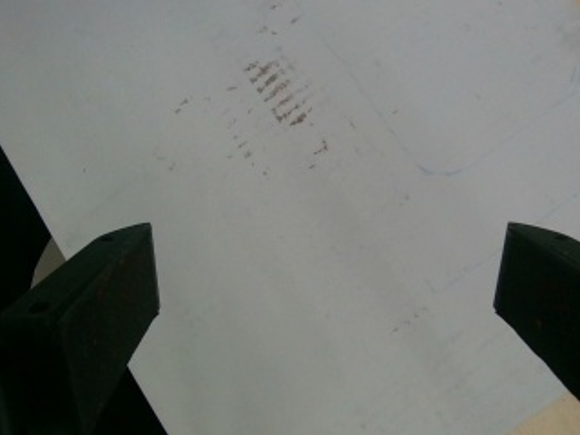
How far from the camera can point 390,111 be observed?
34.7 centimetres

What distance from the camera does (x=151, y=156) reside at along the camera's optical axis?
13.83 inches

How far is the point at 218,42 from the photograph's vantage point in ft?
1.181

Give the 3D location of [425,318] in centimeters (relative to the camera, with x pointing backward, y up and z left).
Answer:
(-32.8, -8.4, -11.3)

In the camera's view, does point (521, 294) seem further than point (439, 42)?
No

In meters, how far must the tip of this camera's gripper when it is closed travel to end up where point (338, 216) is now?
0.229

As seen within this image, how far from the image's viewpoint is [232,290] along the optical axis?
33.6cm

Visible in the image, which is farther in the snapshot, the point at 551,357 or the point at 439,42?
the point at 439,42

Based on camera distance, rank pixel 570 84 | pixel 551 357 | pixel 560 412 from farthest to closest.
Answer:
pixel 570 84
pixel 560 412
pixel 551 357

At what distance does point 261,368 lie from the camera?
1.079 ft

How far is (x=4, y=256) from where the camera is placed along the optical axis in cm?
47.9

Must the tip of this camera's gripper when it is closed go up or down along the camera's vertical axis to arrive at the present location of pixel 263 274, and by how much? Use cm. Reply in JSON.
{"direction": "down", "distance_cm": 4.2}

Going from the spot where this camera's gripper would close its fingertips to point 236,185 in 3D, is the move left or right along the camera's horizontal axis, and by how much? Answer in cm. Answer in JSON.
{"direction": "left", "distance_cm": 5.6}

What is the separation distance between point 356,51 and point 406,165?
11.4 centimetres

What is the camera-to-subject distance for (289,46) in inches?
14.07

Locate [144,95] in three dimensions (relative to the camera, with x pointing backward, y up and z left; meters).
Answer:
(-0.357, 0.111, 0.133)

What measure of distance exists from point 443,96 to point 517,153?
0.080m

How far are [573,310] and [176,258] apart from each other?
0.307m

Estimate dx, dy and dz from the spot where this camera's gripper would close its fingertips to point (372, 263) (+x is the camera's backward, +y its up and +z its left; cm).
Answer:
(-22.2, -3.3, -6.1)

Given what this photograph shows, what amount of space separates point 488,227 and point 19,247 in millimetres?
526

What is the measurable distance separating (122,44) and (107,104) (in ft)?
0.192

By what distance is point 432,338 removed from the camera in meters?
0.326

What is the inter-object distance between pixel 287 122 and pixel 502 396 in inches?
11.49

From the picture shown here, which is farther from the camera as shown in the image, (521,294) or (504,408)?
(504,408)

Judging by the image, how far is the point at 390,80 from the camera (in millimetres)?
350

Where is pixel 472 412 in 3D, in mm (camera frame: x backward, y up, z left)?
(-319, -159, -149)

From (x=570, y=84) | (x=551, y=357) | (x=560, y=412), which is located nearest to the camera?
(x=551, y=357)
